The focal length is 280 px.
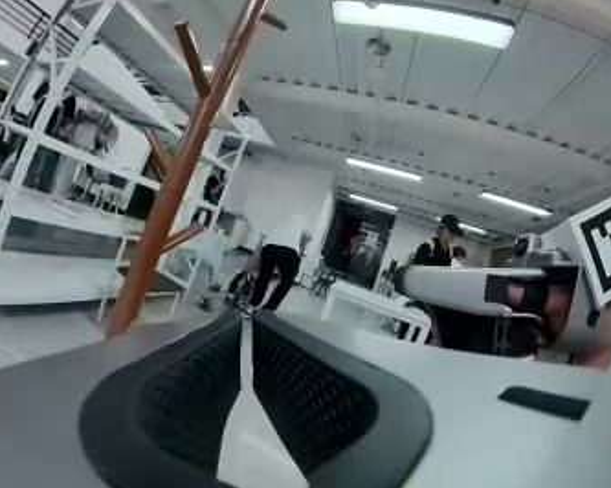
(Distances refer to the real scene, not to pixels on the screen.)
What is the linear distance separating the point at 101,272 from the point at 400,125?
3727 millimetres

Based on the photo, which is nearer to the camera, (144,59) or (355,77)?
(144,59)

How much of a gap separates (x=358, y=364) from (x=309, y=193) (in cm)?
547.6

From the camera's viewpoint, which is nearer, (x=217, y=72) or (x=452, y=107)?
(x=217, y=72)

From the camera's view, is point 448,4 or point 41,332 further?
point 448,4

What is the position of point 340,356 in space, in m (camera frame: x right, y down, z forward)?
(0.011, 0.035, 0.088)

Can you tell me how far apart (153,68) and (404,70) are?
7.645ft

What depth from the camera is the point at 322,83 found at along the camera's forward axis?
299.0 centimetres

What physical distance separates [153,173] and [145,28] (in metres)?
3.587

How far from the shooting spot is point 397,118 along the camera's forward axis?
3039 mm

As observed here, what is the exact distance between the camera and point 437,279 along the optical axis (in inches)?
7.65

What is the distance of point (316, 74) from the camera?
111.46 inches

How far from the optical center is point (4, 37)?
2.418 metres

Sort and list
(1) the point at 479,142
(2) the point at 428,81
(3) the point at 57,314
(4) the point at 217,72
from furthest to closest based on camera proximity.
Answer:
(1) the point at 479,142 → (2) the point at 428,81 → (3) the point at 57,314 → (4) the point at 217,72

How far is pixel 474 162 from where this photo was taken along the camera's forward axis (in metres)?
3.764

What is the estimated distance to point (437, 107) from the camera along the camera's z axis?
2.823m

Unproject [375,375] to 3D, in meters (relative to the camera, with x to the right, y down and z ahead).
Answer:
(0.020, 0.036, 0.077)

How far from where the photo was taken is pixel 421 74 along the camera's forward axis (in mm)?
2353

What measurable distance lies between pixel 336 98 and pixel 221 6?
171.9 centimetres

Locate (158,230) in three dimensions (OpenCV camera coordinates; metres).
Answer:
(-0.173, -0.011, 0.302)

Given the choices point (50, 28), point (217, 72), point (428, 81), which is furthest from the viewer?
point (428, 81)

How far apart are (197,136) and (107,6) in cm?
132.6

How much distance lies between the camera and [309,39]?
223.6 centimetres
